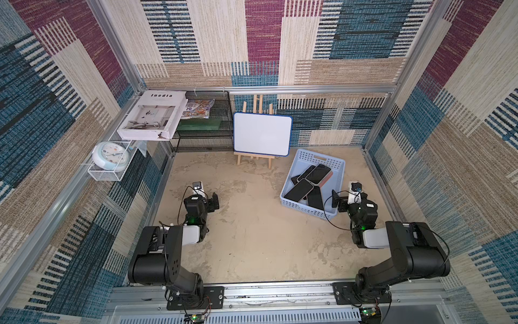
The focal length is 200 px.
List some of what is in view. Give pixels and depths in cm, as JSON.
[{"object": "white cardboard box", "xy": [156, 114], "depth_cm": 76.6}, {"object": "green flat board", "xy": [211, 124], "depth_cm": 108.6}, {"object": "small whiteboard blue frame", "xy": [269, 129], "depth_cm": 139.2}, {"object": "wooden tabletop easel", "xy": [269, 158], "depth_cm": 109.0}, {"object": "aluminium frame rail", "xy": [303, 303], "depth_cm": 73.8}, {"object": "black wire mesh shelf", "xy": [214, 134], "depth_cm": 117.0}]
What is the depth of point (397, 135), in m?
0.994
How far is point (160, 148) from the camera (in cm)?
116.7
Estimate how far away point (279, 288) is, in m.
0.779
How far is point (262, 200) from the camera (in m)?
1.005
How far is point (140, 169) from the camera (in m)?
0.964
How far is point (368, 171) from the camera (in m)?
1.130
